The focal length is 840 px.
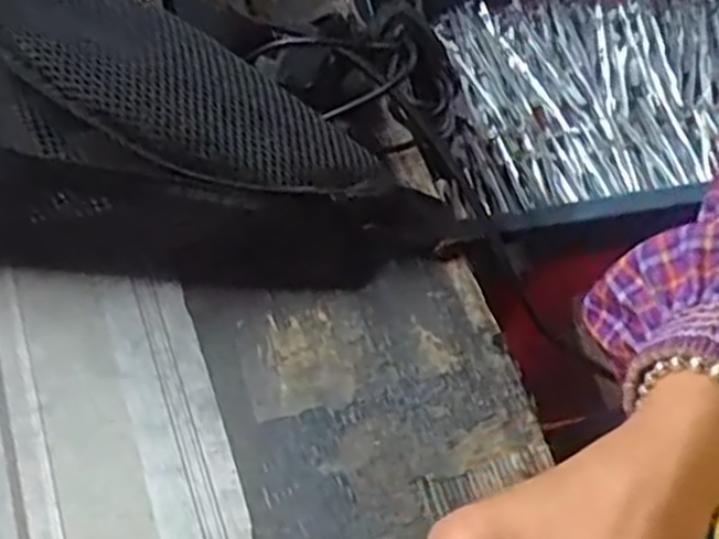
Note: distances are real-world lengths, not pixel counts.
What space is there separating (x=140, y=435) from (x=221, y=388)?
0.128 feet

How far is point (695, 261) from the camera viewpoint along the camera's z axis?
0.30 metres

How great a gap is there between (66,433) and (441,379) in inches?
6.34

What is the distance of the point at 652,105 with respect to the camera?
25.33 inches

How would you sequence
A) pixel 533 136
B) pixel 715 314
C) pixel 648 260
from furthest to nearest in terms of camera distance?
pixel 533 136
pixel 648 260
pixel 715 314

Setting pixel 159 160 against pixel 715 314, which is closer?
pixel 715 314

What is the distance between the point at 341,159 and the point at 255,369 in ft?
0.33

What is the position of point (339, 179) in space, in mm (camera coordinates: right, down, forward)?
(-9, -39, 369)

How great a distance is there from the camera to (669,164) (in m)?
0.61

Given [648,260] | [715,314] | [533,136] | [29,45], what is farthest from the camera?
[533,136]

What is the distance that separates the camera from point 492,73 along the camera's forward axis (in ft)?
2.13

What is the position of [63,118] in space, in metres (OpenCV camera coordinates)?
(-0.120, -0.061, 0.343)

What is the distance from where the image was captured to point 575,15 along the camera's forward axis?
69.0 centimetres

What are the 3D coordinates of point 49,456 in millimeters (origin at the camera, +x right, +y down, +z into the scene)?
(-129, 78, 344)

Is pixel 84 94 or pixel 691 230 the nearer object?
pixel 691 230

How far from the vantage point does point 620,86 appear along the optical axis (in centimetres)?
65.1

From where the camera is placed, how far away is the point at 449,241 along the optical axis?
0.39 meters

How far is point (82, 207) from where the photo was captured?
0.35 meters

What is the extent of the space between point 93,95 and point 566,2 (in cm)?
47.2

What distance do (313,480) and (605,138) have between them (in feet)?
1.30

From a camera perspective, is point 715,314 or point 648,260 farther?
point 648,260

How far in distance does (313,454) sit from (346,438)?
1.6cm

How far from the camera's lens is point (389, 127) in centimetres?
44.1
